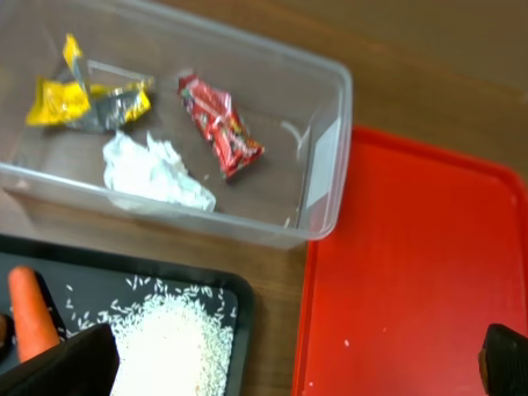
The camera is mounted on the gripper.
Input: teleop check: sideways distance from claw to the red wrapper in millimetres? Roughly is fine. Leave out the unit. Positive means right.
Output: -100
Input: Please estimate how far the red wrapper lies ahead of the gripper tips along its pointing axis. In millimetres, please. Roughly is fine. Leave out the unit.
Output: 331
